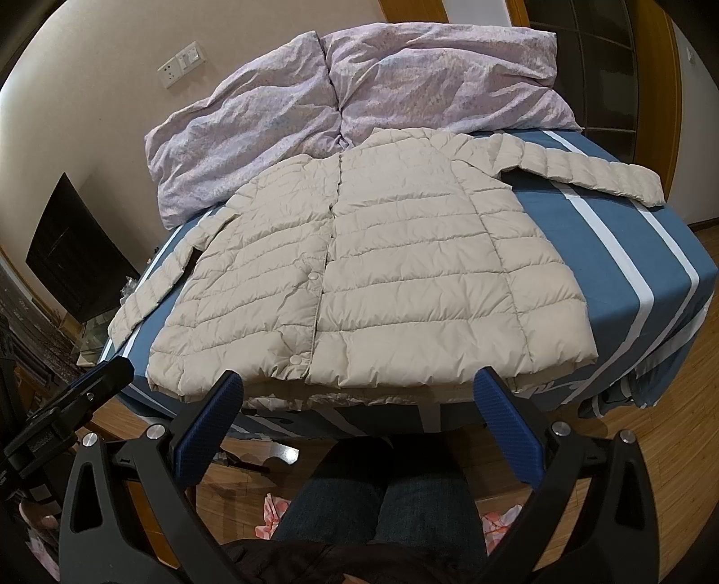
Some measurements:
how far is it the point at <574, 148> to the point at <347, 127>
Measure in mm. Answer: 523 millimeters or so.
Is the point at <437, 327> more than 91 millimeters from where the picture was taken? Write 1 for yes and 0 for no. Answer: 1
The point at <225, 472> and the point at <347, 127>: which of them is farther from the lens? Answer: Probably the point at <225, 472>.
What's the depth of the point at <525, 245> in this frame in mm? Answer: 239 millimeters.
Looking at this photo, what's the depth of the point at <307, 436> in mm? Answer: Around 458 millimeters.
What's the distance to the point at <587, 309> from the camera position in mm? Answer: That's 177 millimeters.
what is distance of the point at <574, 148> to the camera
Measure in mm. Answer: 383 millimeters, roughly.
